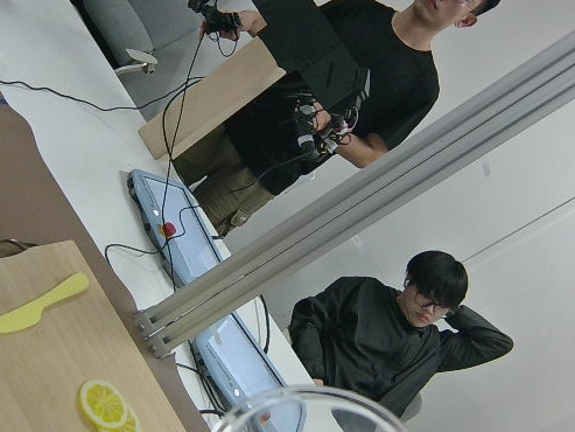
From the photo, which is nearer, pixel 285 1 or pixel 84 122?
pixel 84 122

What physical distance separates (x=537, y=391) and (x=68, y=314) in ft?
8.18

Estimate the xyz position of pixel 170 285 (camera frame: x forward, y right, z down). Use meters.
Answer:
(1.082, -0.236, 0.140)

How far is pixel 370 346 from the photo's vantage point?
1813 millimetres

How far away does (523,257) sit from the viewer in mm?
2481

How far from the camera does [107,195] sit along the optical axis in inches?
42.11

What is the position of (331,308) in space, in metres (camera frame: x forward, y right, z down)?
(1.881, 0.152, 0.320)

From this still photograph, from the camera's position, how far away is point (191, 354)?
100.2 centimetres

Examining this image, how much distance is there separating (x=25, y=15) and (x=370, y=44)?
0.96 m

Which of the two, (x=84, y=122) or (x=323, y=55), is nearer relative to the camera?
(x=84, y=122)

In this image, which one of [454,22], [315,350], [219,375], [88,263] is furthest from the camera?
[315,350]

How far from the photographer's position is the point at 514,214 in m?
2.46

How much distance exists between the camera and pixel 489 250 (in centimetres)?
250.5

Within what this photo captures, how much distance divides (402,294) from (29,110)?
1.36 m

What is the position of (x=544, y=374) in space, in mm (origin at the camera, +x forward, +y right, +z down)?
(2534, 1167, 720)

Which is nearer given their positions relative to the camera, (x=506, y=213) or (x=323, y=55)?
(x=323, y=55)

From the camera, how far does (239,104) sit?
1.35 meters

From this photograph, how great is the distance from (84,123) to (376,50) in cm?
90.8

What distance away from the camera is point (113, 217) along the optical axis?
104.2cm

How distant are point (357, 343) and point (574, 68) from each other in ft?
4.42

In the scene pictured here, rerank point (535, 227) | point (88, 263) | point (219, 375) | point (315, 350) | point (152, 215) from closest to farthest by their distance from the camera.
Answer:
point (88, 263) → point (219, 375) → point (152, 215) → point (315, 350) → point (535, 227)

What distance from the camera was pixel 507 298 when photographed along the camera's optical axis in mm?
2518

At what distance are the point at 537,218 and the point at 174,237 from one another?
1884 millimetres
